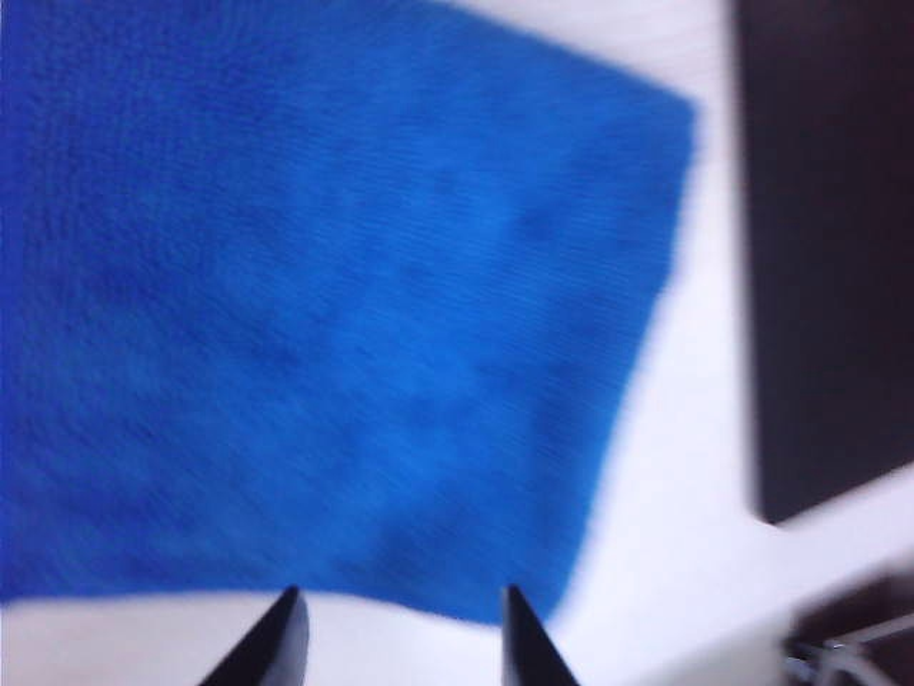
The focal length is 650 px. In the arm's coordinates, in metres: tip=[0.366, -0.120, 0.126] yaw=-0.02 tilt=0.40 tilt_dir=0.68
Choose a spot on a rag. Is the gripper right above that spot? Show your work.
Rag: pixel (329, 285)
Where the gripper would land: (341, 393)
Error right in the image ≈ -0.002 m
Error up in the image ≈ 0.029 m
Image right, in the arm's axes = (cos(yaw), sin(yaw)) = (cos(-0.02), sin(-0.02)) = (1.000, -0.020)
Image up, in the arm's axes = (-sin(yaw), cos(yaw)) = (0.020, 1.000)
Move = error right × image right + error up × image up = -0.002 × (1.000, -0.020) + 0.029 × (0.020, 1.000) = (-0.001, 0.029) m
New position = tip + move = (0.366, -0.120) + (-0.001, 0.029) = (0.365, -0.091) m
Distance to move = √((-0.001)² + 0.029²) = 0.029 m
Lined up (within 0.02 m)? 0.029 ≥ 0.02, so no
